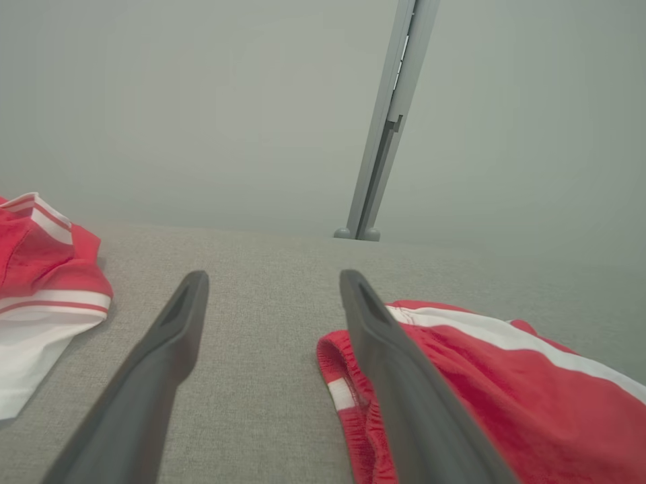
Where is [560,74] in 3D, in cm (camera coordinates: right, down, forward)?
(47.8, -33.7, 71.6)

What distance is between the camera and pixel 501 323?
0.796 ft

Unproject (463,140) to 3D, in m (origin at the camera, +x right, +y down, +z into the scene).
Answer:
(0.300, -0.218, 0.755)

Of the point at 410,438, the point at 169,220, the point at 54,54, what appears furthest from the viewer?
the point at 169,220

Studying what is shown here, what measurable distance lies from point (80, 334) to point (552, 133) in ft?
3.05

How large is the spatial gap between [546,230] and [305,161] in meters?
0.65

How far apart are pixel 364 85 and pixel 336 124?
0.09 m

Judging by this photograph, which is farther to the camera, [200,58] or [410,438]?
[200,58]

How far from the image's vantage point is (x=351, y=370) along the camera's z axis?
0.747 feet

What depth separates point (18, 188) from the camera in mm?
606

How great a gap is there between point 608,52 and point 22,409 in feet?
3.43

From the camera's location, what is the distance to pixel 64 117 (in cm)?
57.0

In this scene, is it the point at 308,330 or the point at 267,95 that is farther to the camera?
the point at 267,95

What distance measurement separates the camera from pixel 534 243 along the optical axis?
2.990ft

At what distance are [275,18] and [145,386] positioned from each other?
2.198ft

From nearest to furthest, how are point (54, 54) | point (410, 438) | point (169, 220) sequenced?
point (410, 438), point (54, 54), point (169, 220)

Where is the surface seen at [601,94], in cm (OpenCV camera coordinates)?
(58.2, -31.0, 74.6)

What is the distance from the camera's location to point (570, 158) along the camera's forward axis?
80.8 centimetres

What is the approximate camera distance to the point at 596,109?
0.76m

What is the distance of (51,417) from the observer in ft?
0.58

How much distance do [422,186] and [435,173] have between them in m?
0.04

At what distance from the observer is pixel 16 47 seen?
0.50m

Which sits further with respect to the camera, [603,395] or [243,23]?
[243,23]
